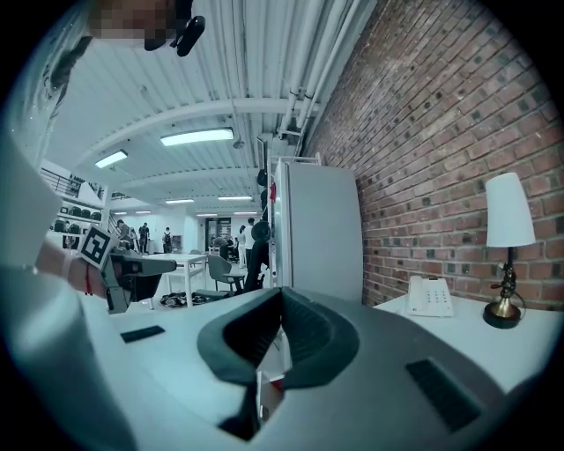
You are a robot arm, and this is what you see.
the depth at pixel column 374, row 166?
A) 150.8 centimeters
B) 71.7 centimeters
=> B
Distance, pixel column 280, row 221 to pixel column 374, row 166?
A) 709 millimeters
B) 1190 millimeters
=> A
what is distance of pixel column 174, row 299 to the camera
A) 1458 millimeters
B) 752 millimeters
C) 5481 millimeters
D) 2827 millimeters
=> A
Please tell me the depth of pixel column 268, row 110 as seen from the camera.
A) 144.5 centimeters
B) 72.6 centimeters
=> A
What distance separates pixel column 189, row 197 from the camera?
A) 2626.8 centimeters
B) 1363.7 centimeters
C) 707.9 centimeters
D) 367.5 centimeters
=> D
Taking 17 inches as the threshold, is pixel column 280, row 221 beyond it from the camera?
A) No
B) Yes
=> B
